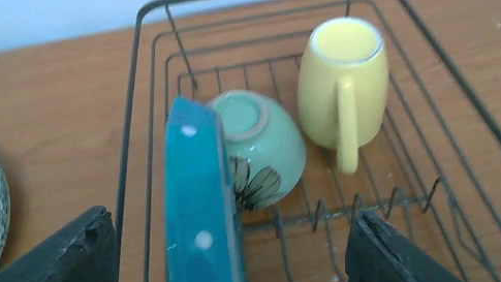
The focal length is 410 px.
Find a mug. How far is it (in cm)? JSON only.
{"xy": [343, 73], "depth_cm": 32.0}
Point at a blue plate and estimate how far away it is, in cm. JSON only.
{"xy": [208, 280], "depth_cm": 16.0}
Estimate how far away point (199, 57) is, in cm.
52.1
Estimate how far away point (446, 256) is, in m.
0.319
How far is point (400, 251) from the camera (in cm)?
7.1
